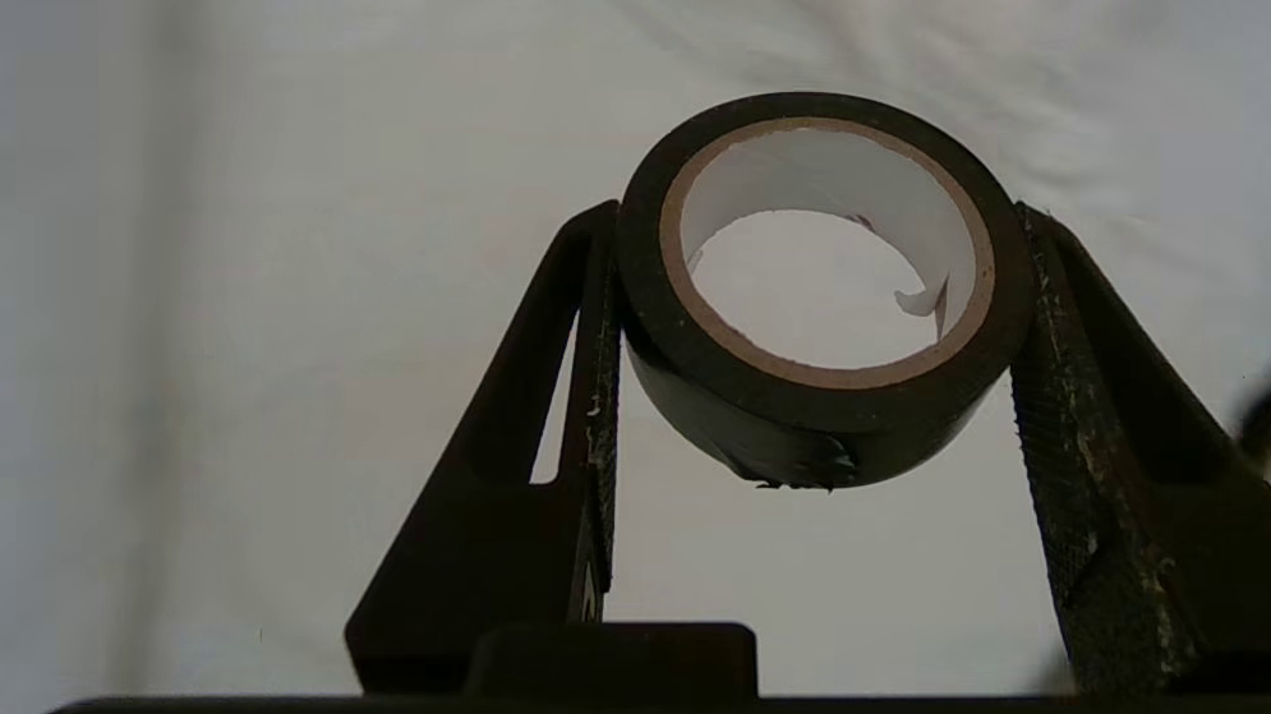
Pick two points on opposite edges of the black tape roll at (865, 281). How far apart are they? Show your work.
True span ≈ 5.0 cm
Opposite edges: (632, 319), (1028, 255)
Span in pixels = √((1028 - 632)² + (319 - 255)²) = 401 px
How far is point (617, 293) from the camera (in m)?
0.104
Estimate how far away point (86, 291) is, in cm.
29.3
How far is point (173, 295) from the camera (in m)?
0.326
